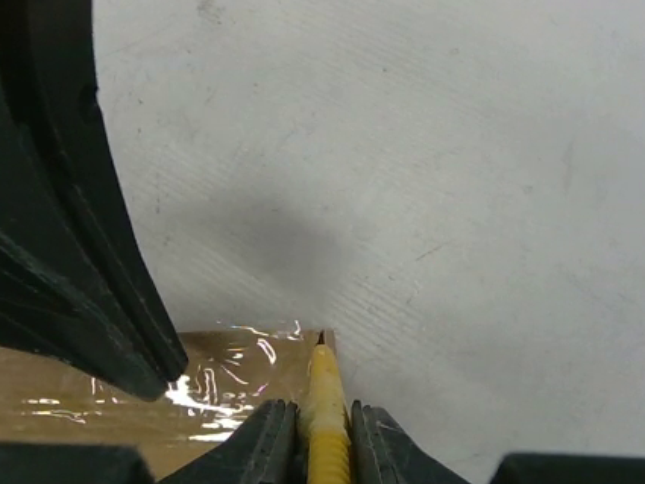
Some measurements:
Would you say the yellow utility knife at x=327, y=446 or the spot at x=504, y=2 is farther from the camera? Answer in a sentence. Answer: The spot at x=504, y=2 is farther.
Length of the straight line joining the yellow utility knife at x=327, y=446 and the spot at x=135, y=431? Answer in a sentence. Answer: The distance is about 5.5 inches.
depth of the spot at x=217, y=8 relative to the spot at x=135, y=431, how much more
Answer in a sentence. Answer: My estimate is 4.0 inches.
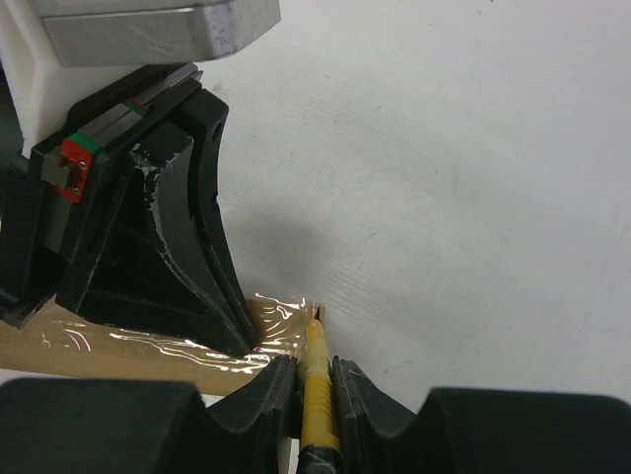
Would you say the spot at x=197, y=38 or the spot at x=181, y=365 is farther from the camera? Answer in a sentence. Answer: The spot at x=181, y=365 is farther.
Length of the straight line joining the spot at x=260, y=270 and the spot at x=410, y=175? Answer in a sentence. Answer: The distance is about 5.3 inches.
